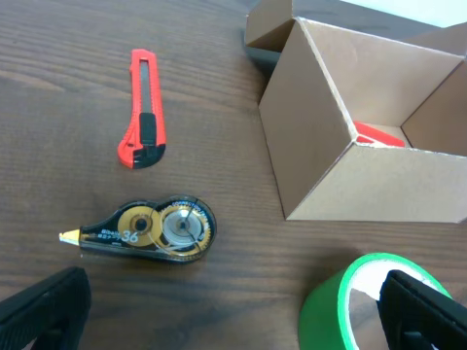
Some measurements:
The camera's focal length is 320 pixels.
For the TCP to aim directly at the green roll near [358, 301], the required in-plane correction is 0.10 meters to the right and 0.13 meters down.
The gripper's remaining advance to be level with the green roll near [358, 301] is 0.11 meters.
